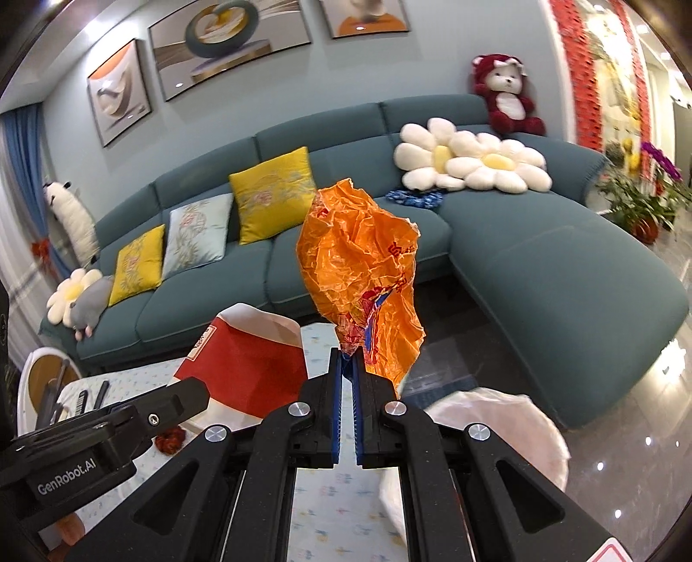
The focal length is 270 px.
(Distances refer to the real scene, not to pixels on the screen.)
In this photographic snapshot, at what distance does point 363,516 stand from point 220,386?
29.2 centimetres

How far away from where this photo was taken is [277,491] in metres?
0.050

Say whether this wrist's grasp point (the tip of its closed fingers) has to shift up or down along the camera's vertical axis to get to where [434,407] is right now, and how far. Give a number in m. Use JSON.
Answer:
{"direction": "down", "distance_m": 0.129}

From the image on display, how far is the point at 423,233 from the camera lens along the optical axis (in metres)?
0.933

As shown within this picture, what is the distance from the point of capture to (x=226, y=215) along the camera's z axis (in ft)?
4.039

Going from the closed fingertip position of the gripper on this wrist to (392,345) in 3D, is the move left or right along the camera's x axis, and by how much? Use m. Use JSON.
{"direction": "right", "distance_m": 0.022}

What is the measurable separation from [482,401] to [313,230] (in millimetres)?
361

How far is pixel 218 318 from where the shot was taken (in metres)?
0.151

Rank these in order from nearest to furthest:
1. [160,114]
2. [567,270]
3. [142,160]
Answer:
[567,270] < [160,114] < [142,160]

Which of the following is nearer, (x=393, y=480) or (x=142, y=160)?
(x=393, y=480)

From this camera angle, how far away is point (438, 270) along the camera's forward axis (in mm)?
974

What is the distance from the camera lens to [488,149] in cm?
111.4

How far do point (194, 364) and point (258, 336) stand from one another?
0.043m

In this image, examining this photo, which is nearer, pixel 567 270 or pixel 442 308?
pixel 567 270

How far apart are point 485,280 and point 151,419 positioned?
0.791m

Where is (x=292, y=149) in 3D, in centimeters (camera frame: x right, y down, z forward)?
(-29.7, -76.3, 128.5)

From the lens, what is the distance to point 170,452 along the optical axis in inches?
14.47

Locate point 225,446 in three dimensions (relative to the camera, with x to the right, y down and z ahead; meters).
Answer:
(-0.035, 0.044, 0.061)

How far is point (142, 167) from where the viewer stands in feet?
4.080

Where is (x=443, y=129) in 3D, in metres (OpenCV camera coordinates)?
(0.518, -0.880, 1.202)

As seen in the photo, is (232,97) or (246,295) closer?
(246,295)

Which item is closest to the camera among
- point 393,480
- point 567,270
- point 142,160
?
point 393,480

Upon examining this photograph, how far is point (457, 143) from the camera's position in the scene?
3.817 ft

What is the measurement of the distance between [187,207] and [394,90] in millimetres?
1370

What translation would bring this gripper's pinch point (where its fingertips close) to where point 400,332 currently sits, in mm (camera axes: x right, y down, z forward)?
(27, -14, 10)

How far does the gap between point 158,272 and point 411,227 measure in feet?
4.889

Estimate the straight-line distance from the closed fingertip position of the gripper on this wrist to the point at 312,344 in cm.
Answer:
43.3
